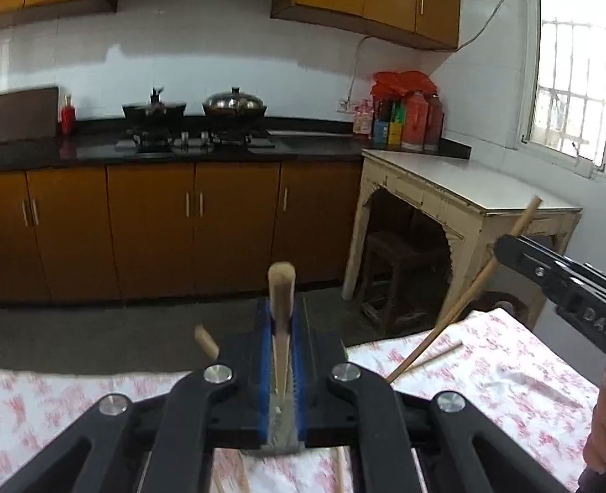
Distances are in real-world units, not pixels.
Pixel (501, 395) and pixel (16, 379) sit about 84.3 centimetres from each other.
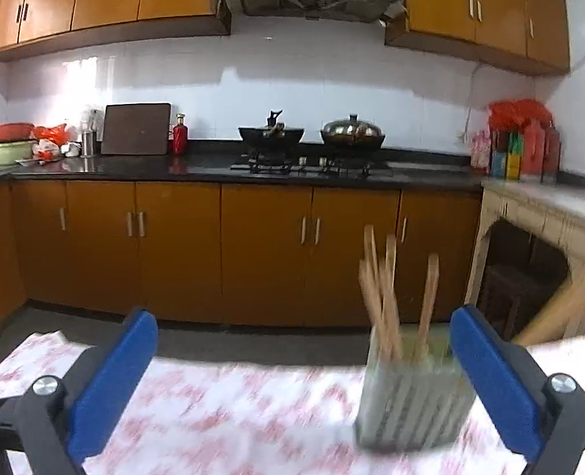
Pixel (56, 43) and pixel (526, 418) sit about 234.4 centimetres from each other.
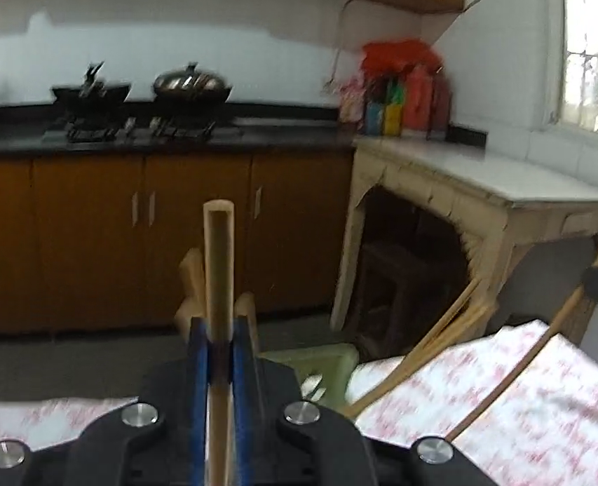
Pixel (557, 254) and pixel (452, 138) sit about 83.6 centimetres from each other.
